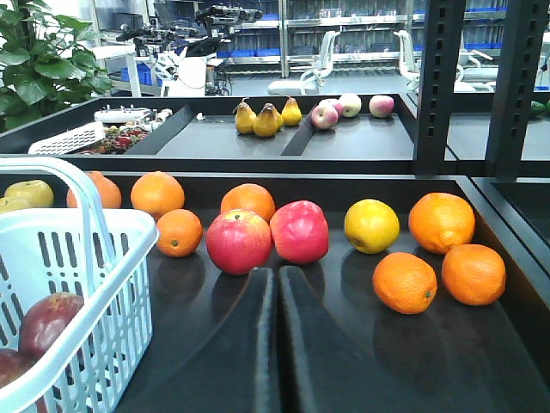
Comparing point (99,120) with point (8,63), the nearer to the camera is point (99,120).
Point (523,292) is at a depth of 48.1 cm.
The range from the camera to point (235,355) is 7.5 cm.
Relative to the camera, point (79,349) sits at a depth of 33.1 cm.
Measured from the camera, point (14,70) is 210.6 cm away.
